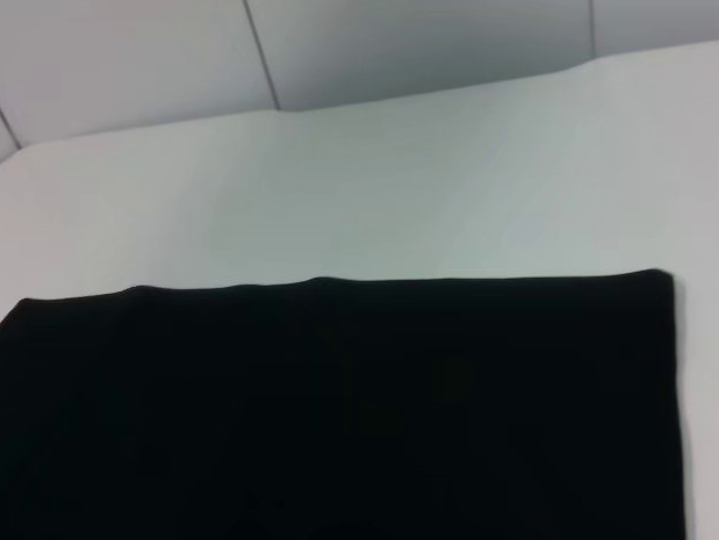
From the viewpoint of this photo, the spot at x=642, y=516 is 32.8 centimeters away.
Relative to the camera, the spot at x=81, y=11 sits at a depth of 88.6 centimeters.
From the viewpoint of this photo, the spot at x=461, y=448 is 38.5 centimeters away.
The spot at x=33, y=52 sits 93.8 centimeters from the camera.
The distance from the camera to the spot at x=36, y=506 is 42.5 centimeters.
